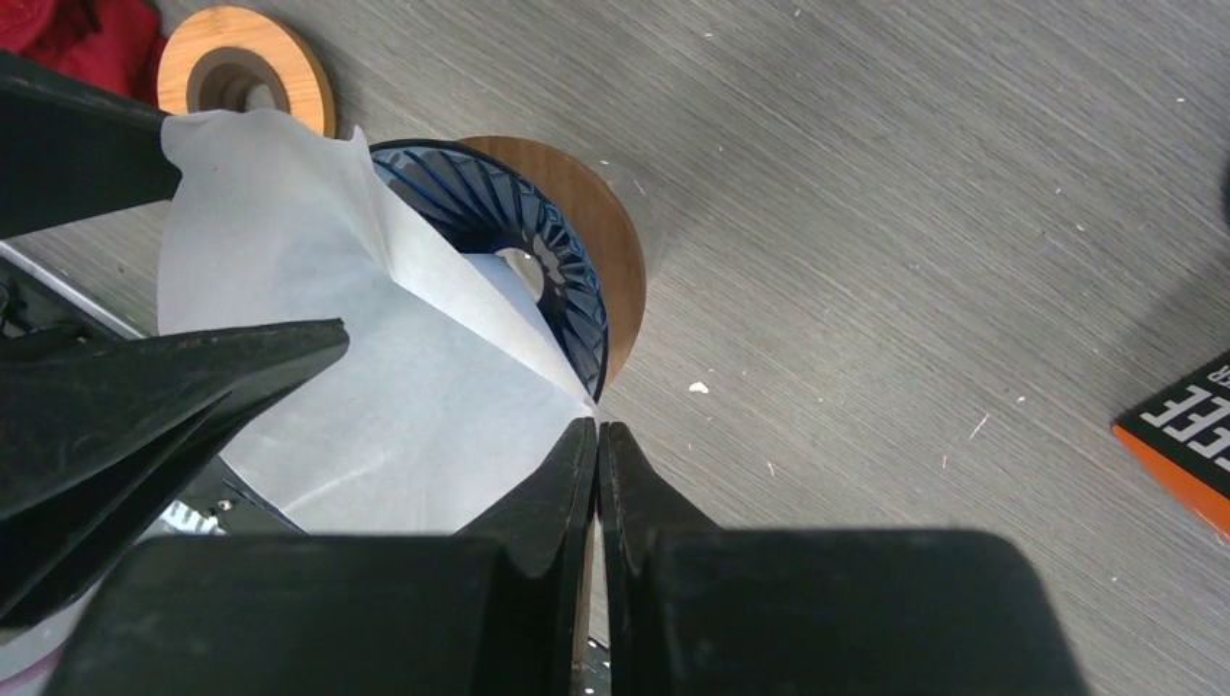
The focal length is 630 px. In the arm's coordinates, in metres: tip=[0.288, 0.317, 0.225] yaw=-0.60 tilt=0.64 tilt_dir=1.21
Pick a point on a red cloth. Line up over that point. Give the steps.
Red cloth: at (87, 36)
Going straight down, the gripper lands at: (629, 364)
Offset right in the picture ≈ -0.311 m
Offset up in the picture ≈ 0.137 m
Picture right, in the arm's axes = (cos(yaw), sin(yaw)) = (cos(-0.60), sin(-0.60)) = (0.825, -0.565)
Picture up, in the arm's axes = (-sin(yaw), cos(yaw)) = (0.565, 0.825)
Move = offset right · picture right + offset up · picture up = -0.311 · (0.825, -0.565) + 0.137 · (0.565, 0.825) = (-0.179, 0.289) m
New position = tip + move = (0.288, 0.317) + (-0.179, 0.289) = (0.109, 0.606) m
Distance to move = √((-0.179)² + 0.289²) = 0.340 m
Lined up already (within 0.02 m)? 0.340 ≥ 0.02, so no
